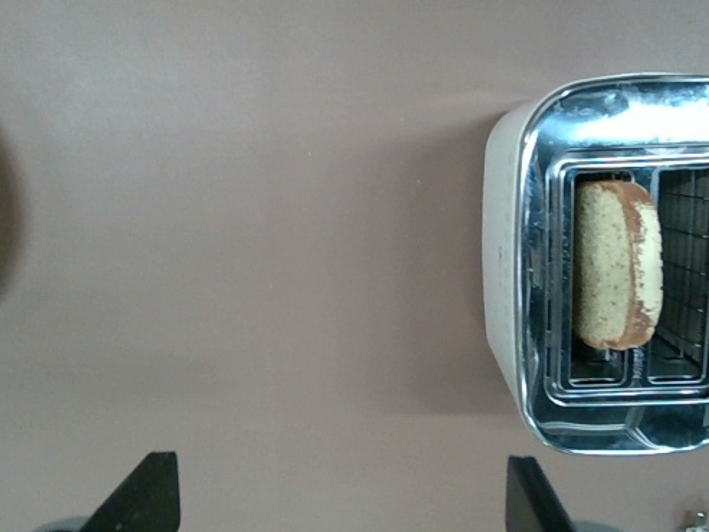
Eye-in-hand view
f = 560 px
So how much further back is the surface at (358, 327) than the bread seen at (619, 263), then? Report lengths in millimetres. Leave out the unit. 230
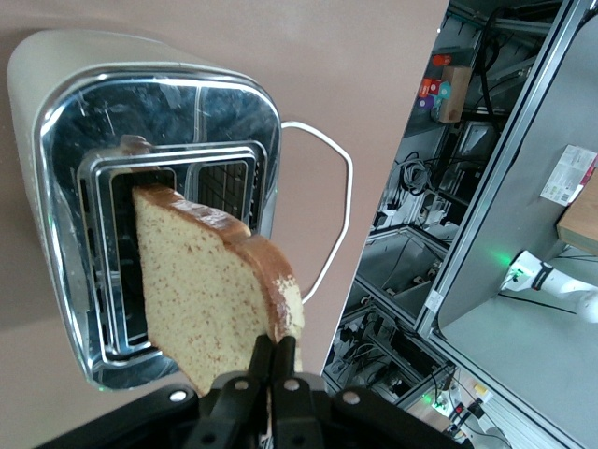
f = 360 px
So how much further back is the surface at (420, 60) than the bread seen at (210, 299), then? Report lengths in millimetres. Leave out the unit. 416
